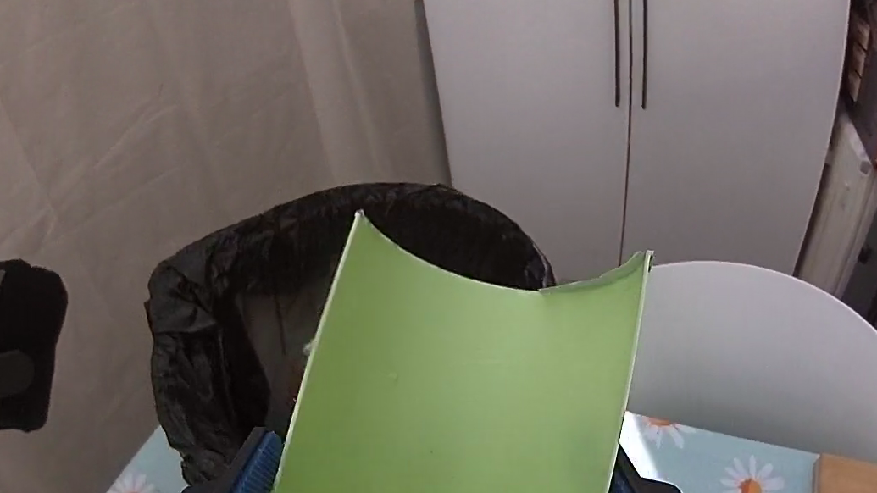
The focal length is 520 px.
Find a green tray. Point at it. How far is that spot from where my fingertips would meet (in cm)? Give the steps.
Where the fingertips would meet: at (428, 447), depth ≈ 12.9 cm
Green tray: at (451, 448), depth ≈ 10.6 cm
Ahead = object depth − fingertip depth = 10.6 − 12.9 = -2.3 cm
Right of the fingertips ≈ 0.4 cm
Down from the fingertips ≈ -0.6 cm
Distance = √(ahead² + right² + down²) = √((-2.3)² + 0.4² + (-0.6)²) = 2.4 cm
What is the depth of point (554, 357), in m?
0.109
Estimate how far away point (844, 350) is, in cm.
35.1
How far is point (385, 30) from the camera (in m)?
1.031
